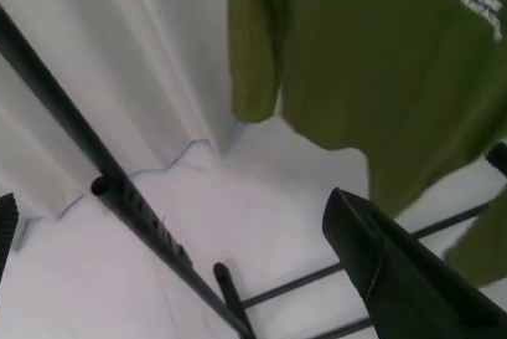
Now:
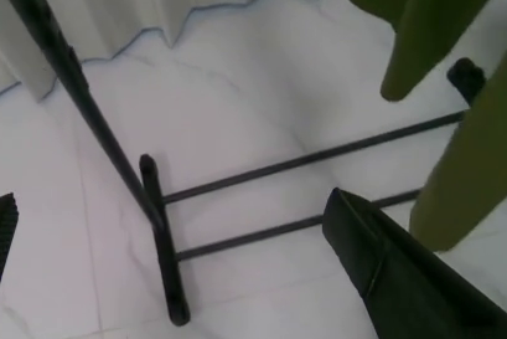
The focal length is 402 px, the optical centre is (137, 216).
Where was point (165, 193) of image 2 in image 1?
[242, 298]
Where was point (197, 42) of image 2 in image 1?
[243, 147]
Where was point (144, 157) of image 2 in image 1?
[217, 265]
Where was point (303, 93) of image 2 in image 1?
[351, 189]
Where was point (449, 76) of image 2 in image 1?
[488, 158]
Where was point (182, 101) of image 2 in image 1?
[241, 206]
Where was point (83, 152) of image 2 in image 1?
[159, 262]
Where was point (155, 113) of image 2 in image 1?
[218, 220]
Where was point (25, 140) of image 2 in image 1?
[103, 255]
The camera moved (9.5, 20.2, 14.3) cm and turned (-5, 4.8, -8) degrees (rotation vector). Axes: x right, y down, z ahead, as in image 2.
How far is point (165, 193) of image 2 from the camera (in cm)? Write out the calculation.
In image 1: (242, 298)
Lens distortion: small
With the camera's turn undone = (242, 298) rotated by (5, -4.8, 8) degrees = (196, 272)
Disparity in y = 272 − 193 = 79 px
Pixels from centre = 272 − 216 = 56 px
Depth = (focal length × move down − pixels from centre × move ahead) ÷ disparity = (402 × 20.2 − 56 × 14.3) ÷ 79 = (8120.4 − 800.8) ÷ 79 = 7319.6 ÷ 79 = 92.7 cm
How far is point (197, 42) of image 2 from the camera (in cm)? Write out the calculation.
In image 1: (243, 147)
Lens distortion: small
With the camera's turn undone = (243, 147) rotated by (5, -4.8, 8) degrees = (220, 125)
Disparity in y = 125 − 42 = 83 px
Pixels from centre = 125 − 216 = -91 px
Depth = (focal length × move down − pixels from centre × move ahead) ÷ disparity = (402 × 20.2 − (-91) × 14.3) ÷ 83 = (8120.4 − (-1301.3)) ÷ 83 = 9421.7 ÷ 83 = 113.5 cm
